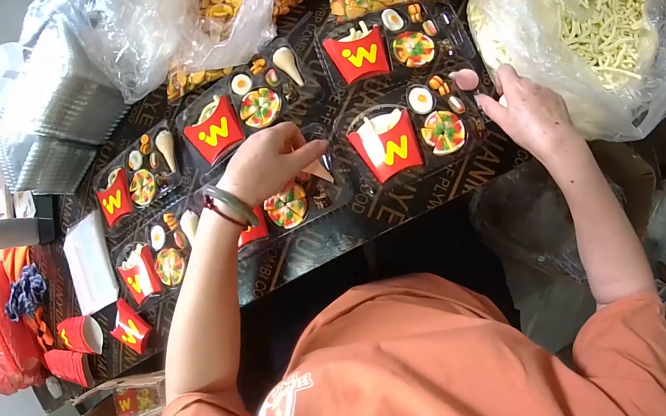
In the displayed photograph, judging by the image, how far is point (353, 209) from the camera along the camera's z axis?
1.336 ft

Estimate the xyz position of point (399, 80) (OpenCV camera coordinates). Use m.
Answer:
(0.082, -0.172, 0.399)

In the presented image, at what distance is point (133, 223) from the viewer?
0.463 meters

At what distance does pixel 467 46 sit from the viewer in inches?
14.90

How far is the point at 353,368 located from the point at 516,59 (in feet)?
1.272

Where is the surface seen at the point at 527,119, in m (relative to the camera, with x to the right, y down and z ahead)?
(0.191, -0.097, 0.274)

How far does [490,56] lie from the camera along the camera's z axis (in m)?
0.352

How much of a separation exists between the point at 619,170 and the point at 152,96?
1090mm

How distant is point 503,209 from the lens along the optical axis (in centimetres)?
72.0

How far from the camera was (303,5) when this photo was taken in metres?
0.437

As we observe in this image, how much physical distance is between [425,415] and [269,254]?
296 mm

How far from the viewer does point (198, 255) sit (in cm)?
28.2

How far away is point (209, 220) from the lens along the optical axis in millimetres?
279

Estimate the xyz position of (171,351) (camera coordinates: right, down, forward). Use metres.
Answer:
(-0.170, 0.135, 0.274)

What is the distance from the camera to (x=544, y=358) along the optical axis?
20.7 cm
